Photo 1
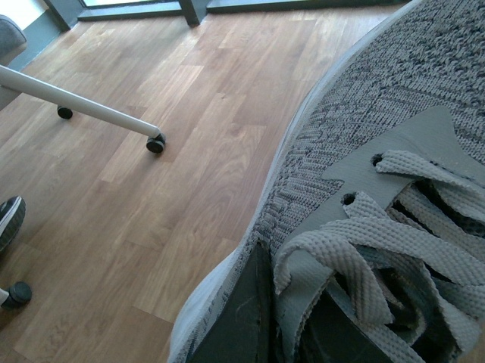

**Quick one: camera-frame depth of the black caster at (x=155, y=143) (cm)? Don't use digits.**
eighty-three centimetres

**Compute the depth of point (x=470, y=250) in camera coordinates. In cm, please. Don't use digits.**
eight centimetres

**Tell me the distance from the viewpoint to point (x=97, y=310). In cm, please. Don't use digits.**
sixty-three centimetres

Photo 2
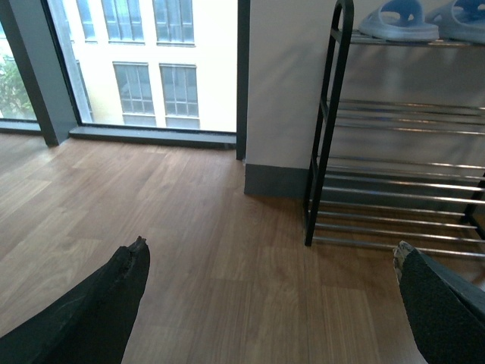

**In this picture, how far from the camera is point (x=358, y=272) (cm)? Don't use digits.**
seventy-four centimetres

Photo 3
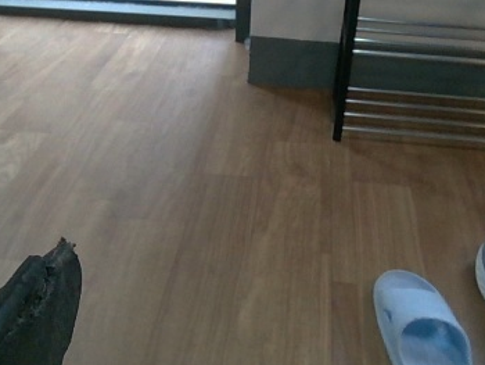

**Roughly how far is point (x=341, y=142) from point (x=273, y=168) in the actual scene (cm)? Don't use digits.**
sixteen centimetres

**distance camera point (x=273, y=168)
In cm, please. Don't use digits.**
one hundred centimetres

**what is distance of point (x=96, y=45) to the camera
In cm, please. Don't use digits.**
one hundred forty-nine centimetres

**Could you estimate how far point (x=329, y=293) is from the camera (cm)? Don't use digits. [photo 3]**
seventy-six centimetres

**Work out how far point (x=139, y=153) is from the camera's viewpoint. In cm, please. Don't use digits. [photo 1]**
eighty-seven centimetres

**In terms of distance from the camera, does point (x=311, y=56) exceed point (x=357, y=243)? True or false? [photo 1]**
true

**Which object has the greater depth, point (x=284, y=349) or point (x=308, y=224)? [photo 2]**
point (x=308, y=224)

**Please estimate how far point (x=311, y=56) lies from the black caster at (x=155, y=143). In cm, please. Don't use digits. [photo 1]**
fifty-three centimetres

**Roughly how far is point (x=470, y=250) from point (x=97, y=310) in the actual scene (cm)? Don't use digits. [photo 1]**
seventy-one centimetres

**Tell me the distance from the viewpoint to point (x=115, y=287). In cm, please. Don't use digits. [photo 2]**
eight centimetres

